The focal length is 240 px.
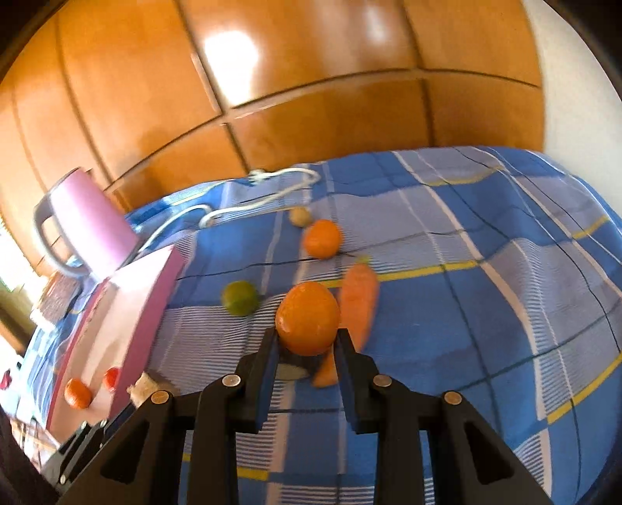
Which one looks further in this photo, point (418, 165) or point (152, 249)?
point (152, 249)

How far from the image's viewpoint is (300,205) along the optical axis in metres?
0.33

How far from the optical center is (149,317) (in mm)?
213

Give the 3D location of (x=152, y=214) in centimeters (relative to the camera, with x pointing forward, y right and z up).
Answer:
(49.8, -38.5, 14.0)

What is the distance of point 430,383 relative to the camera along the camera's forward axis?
122 mm

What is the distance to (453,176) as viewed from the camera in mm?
287

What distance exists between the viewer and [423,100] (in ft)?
1.10

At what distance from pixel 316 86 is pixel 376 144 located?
16.6 cm

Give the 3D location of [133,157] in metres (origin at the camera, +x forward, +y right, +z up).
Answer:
(0.419, -0.420, 0.274)

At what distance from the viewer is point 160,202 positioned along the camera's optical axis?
478mm

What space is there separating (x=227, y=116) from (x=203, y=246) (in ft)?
0.92

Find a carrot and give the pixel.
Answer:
(356,303)

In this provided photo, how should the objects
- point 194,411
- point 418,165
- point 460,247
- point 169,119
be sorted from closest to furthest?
point 194,411 → point 460,247 → point 418,165 → point 169,119

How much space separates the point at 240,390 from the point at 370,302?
11.5 cm

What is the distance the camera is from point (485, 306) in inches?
5.57

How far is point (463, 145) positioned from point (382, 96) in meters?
0.21

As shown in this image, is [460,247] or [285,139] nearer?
[460,247]

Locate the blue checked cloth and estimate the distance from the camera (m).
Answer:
(466,310), 0.148 m

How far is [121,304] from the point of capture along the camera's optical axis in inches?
11.33

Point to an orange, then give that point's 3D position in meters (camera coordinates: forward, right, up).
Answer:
(307, 318), at (0.109, 0.001, -0.022)
